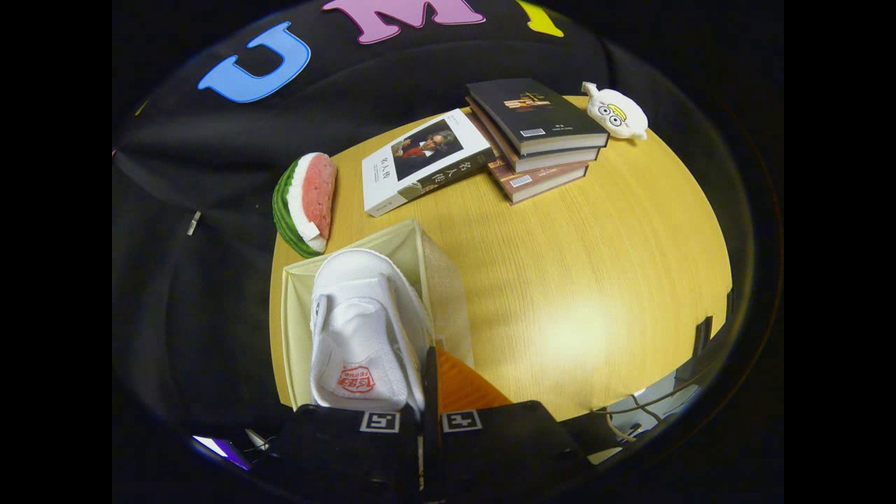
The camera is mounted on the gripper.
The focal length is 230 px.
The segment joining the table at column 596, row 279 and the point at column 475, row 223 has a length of 224 mm.
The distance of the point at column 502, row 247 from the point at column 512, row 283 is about 67 mm.
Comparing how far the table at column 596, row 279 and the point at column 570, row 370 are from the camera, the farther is the table at column 596, row 279.
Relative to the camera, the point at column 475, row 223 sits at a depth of 384 mm.
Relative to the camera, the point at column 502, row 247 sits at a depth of 357 mm.
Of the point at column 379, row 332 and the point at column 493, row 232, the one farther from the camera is the point at column 493, row 232.
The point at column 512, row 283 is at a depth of 333 mm.
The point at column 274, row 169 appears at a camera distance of 546 mm.
